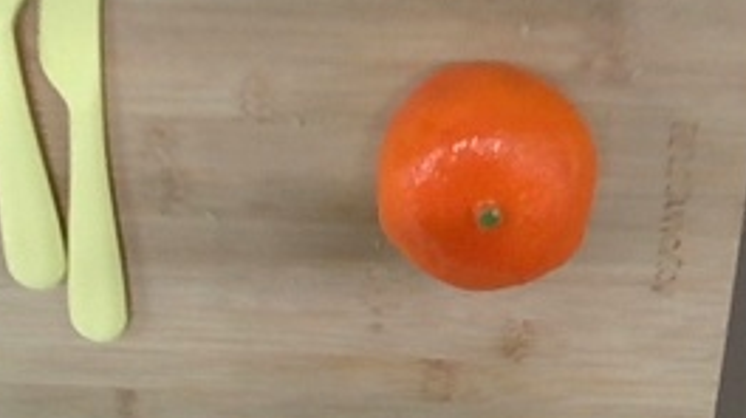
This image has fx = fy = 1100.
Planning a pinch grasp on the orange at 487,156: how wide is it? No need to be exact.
About 7 cm across.
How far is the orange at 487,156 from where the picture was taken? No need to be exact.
Its depth is about 34 cm.
